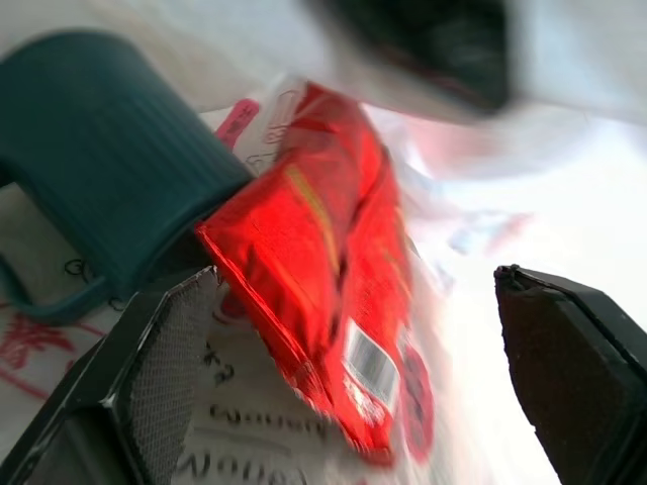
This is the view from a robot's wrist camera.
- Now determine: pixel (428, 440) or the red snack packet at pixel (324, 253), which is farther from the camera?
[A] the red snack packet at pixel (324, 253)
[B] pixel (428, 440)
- [B]
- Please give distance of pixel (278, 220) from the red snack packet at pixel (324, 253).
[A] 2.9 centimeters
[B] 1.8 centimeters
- [B]
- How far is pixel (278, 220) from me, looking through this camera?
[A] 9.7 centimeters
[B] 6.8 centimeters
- [A]
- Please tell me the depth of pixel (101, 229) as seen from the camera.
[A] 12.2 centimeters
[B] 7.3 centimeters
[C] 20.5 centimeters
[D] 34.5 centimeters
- [A]
